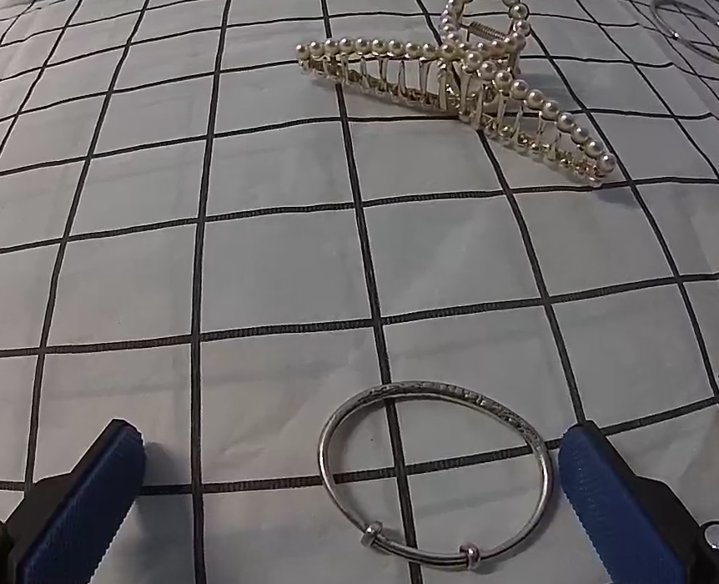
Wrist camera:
What's the range from the camera to the point at (444, 134)? No need to be exact. Say it as you would aloud.
Seventeen centimetres.

Does the checked cloth seen at (269, 261) lie beyond 30 centimetres of the camera?
No.

Give the pixel coordinates of the tablecloth.
(103, 244)

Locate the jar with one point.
Jar not visible.

